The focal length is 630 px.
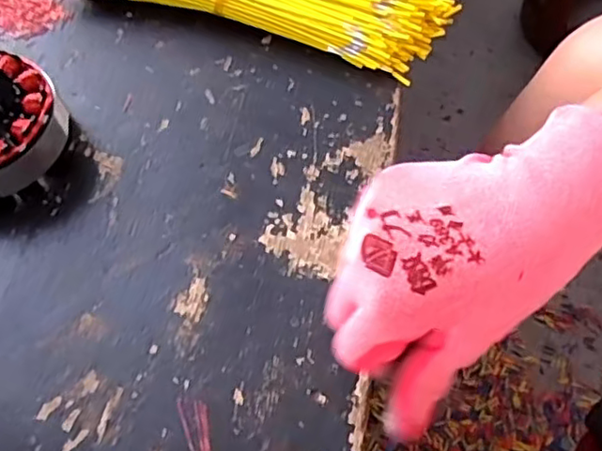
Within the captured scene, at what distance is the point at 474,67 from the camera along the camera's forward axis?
1.141m

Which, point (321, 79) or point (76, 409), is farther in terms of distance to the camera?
point (321, 79)

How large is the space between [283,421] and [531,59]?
1.046m

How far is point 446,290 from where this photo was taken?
0.750 feet

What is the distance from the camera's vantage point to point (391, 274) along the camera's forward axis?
233 mm

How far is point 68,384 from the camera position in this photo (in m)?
0.313

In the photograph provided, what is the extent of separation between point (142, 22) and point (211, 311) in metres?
0.220

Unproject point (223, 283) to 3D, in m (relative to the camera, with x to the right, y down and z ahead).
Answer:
(-0.040, 0.030, 0.333)

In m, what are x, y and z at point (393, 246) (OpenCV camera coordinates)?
(0.035, 0.008, 0.237)

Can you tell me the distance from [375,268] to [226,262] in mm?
122

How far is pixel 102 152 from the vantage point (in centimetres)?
38.1

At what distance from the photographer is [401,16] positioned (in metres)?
0.393

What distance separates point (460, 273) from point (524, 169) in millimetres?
51

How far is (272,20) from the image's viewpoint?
0.403m

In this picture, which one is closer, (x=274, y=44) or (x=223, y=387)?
(x=223, y=387)

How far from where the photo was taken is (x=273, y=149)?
0.373 metres

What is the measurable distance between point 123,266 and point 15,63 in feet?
0.453

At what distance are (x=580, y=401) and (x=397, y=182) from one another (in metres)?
0.717

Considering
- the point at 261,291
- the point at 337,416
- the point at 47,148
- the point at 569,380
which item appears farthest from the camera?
the point at 569,380

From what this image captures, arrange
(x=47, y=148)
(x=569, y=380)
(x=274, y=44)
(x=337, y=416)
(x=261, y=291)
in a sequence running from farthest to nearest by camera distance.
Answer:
(x=569, y=380)
(x=274, y=44)
(x=47, y=148)
(x=261, y=291)
(x=337, y=416)

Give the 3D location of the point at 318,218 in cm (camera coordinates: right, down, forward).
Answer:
(1.0, -0.4, 34.7)

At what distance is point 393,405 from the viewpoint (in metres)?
0.268

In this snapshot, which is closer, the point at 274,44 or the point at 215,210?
the point at 215,210
